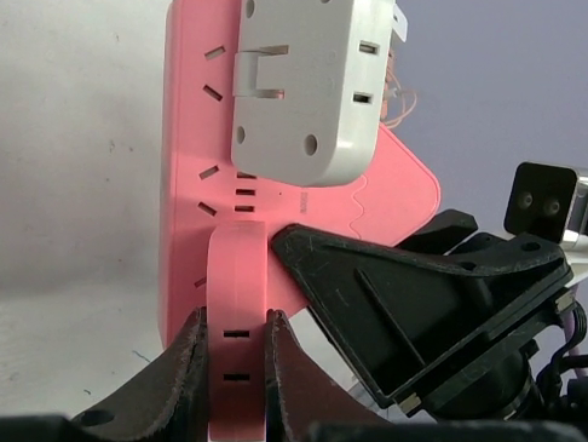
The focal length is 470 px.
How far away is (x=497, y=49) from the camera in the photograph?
66.3 cm

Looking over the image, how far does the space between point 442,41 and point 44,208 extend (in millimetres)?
623

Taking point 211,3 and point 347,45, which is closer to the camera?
point 347,45

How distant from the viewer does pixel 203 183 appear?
168mm

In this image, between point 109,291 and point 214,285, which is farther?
point 109,291

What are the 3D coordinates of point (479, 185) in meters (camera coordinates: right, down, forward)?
(0.258, -0.048, 0.671)

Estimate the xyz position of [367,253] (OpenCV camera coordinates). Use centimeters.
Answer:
(2.9, 1.3, 18.9)

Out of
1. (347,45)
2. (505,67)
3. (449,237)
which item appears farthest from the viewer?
(505,67)

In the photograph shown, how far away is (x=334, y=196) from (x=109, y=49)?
0.577ft

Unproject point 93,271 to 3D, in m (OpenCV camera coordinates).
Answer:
(-0.113, 0.029, 0.260)

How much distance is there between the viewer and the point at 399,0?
0.720 m

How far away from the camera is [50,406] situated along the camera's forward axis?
0.766 ft

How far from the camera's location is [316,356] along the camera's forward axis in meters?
0.524

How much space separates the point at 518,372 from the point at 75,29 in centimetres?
28.8

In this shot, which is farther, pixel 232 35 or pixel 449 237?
pixel 449 237

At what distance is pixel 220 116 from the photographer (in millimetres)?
167

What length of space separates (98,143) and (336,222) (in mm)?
155

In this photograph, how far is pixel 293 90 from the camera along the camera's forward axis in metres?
0.138

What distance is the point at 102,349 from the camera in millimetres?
264

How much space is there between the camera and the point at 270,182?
0.589ft

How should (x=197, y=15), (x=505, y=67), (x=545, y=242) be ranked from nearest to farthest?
(x=197, y=15)
(x=545, y=242)
(x=505, y=67)

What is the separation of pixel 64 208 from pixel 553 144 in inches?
23.95

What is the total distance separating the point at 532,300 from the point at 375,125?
0.119 metres
